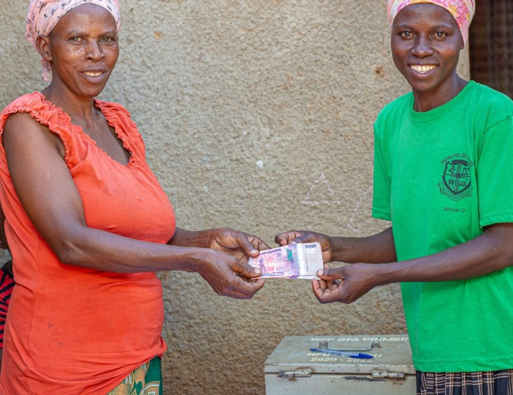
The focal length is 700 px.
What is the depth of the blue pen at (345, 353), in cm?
309.2
